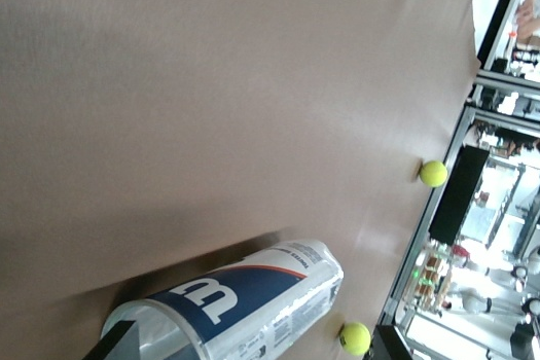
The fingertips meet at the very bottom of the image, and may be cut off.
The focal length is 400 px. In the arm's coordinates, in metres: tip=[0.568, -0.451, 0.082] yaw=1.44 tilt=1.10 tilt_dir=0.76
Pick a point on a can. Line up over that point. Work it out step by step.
Can: at (213, 330)
Spot straight below the gripper: (115, 261)
Gap right in the image: about 0.006 m
Gap up in the image: about -0.022 m
Image right, in the arm's axes = (cos(yaw), sin(yaw)) = (cos(1.44), sin(1.44)) = (0.130, 0.991)
Image up, in the arm's axes = (-sin(yaw), cos(yaw)) = (-0.991, 0.130)
Move = gap right * image right + gap up * image up = 0.006 * (0.130, 0.991) + (-0.022) * (-0.991, 0.130) = (0.023, 0.003) m
Goal = tip + move = (0.568, -0.451) + (0.023, 0.003) = (0.591, -0.448) m
Length of the move = sqrt(0.023^2 + 0.003^2) = 0.023 m
Lined up already (within 0.02 m)? 0.023 >= 0.02, so no
